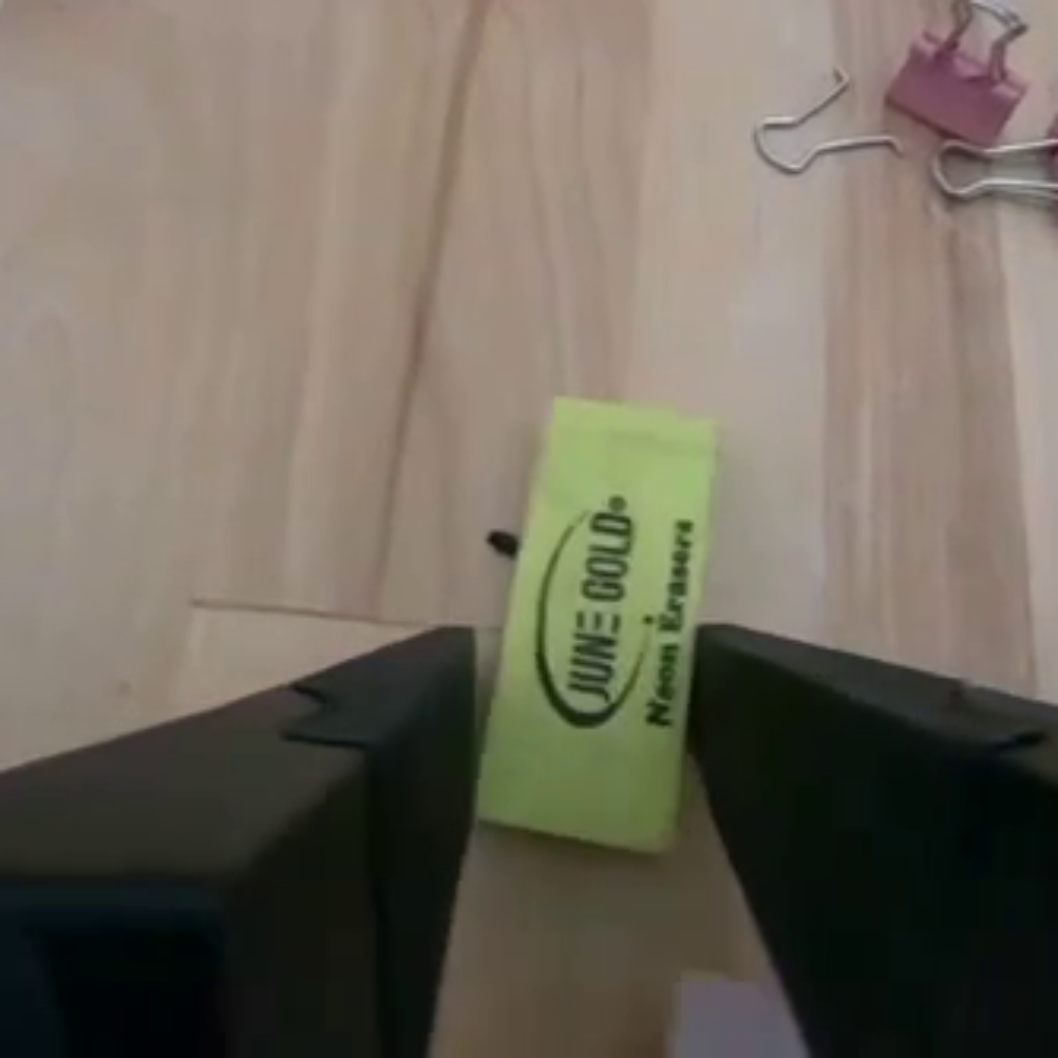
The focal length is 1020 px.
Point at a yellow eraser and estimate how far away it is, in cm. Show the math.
Location: (597, 625)
Endpoints: (570, 837), (641, 406)
Apparent size = sqrt((641 - 570)^2 + (837 - 406)^2) = 437 px
True size: about 4.6 cm
Distance = focal length * true size / apparent size = 1020 * 4.6 / 437 = 10.7 cm
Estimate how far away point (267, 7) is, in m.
0.14
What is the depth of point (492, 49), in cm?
13.3
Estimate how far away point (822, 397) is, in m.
0.12
